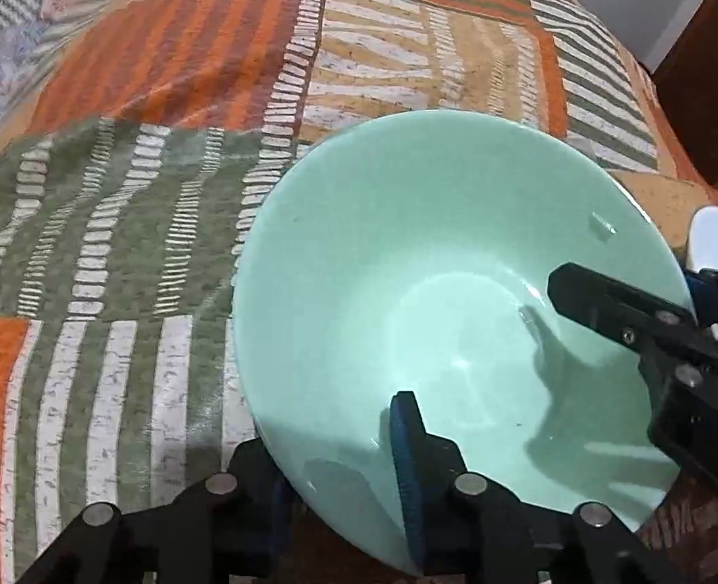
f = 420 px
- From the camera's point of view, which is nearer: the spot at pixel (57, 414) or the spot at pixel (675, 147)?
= spot at pixel (57, 414)
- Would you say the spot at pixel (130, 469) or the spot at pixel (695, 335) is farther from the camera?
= spot at pixel (130, 469)
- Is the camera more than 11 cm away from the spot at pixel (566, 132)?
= yes
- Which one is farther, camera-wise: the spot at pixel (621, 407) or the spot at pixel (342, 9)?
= spot at pixel (342, 9)
